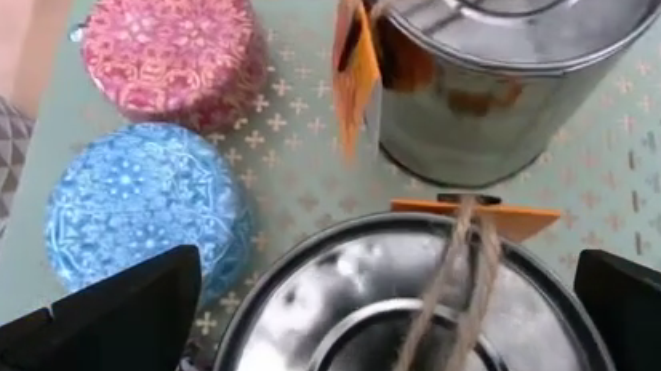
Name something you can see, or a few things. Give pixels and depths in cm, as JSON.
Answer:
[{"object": "pink holder", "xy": [173, 39], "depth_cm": 18.1}]

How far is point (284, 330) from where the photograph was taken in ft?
0.33

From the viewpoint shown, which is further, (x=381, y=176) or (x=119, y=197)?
(x=381, y=176)

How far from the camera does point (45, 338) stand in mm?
65

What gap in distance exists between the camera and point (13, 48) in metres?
0.39

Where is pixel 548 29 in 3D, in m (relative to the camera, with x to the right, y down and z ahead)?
(0.050, -0.036, 0.118)

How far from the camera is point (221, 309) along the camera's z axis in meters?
0.19

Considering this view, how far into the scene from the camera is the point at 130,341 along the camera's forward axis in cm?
8.0

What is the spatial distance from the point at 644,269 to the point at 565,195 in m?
0.10

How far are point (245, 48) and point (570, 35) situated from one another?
0.347 ft

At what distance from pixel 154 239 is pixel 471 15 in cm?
11.2

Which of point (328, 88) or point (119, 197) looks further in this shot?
point (328, 88)

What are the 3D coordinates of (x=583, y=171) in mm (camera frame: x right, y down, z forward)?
(96, -5, 195)

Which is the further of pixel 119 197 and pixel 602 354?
pixel 119 197

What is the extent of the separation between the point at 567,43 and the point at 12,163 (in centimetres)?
28.8

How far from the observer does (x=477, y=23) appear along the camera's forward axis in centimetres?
11.8

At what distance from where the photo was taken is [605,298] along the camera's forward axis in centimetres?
9.5

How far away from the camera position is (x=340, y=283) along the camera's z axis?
10.1cm
